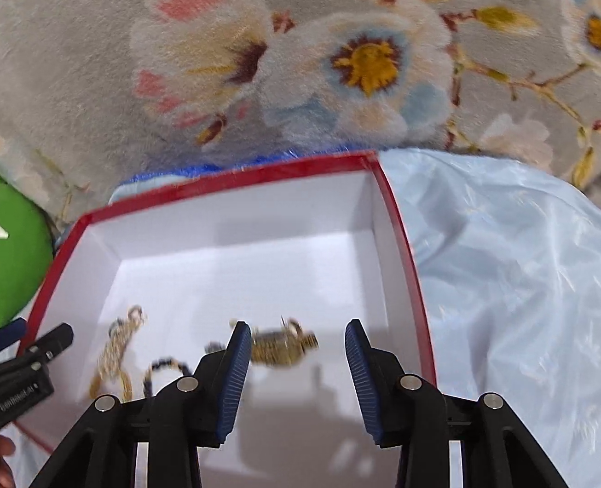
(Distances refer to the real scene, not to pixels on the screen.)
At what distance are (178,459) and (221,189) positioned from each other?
228 mm

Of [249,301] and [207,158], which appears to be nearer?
[249,301]

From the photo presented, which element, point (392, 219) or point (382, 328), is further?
point (382, 328)

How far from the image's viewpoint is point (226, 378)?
80mm

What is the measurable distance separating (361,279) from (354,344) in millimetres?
146

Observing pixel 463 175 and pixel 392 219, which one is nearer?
pixel 392 219

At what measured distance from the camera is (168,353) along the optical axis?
0.232 m

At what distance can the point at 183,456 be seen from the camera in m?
0.046

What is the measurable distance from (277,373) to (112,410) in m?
0.163

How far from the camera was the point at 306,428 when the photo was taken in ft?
0.570

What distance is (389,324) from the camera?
20.8 centimetres

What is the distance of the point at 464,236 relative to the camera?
22.5 centimetres

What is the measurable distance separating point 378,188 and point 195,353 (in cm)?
20.7

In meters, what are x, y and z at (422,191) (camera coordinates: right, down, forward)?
(0.128, -0.057, 0.279)

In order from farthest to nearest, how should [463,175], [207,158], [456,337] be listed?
[207,158] > [463,175] > [456,337]

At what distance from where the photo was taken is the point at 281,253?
0.277 metres

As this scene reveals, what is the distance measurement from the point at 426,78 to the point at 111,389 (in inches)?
17.88

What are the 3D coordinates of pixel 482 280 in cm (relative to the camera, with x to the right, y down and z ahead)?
(16.3, 3.1, 21.7)

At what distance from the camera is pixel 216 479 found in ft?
0.498

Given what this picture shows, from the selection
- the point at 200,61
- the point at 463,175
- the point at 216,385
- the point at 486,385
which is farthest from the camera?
the point at 463,175

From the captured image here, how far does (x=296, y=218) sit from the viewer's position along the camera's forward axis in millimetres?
268

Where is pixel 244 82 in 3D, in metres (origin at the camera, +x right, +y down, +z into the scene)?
(-0.058, -0.172, 0.264)

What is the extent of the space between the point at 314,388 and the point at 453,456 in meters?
0.119
